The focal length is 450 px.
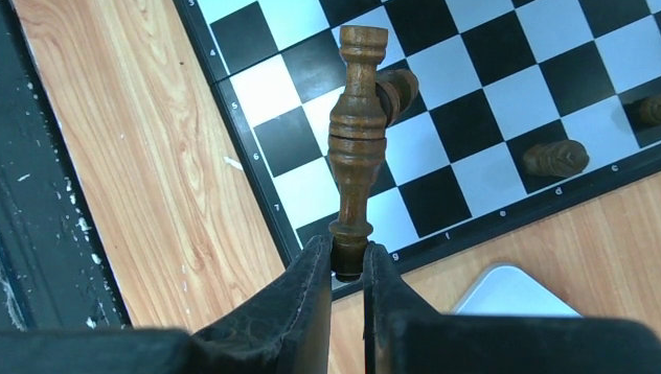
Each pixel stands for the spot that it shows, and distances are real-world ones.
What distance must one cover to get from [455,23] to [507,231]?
0.383ft

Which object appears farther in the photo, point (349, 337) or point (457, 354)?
point (349, 337)

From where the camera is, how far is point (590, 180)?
0.229m

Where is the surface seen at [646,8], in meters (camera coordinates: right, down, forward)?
(0.166, -0.094, 0.222)

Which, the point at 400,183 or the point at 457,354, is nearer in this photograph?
the point at 457,354

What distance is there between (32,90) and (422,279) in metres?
0.277

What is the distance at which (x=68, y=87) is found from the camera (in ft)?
0.985

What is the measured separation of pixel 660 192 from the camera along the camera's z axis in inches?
9.35

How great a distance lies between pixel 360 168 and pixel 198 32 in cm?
18.1

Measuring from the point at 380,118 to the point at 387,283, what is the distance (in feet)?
0.162

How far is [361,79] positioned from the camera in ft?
0.414

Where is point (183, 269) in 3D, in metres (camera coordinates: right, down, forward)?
(-0.092, 0.052, 0.290)

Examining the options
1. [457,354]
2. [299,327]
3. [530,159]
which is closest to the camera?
[457,354]

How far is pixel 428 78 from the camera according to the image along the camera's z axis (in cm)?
24.3

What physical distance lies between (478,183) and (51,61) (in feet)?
0.908

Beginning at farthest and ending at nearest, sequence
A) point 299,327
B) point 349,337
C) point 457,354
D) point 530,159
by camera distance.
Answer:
point 349,337
point 530,159
point 299,327
point 457,354

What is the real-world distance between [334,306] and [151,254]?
0.399ft

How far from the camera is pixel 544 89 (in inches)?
9.14

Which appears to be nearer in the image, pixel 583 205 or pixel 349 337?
pixel 583 205

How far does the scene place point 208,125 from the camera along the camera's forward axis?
11.20 inches

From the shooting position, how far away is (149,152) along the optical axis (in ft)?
0.958

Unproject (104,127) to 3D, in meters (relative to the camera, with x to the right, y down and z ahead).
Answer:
(-0.143, -0.037, 0.297)

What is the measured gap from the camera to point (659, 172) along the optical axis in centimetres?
23.7
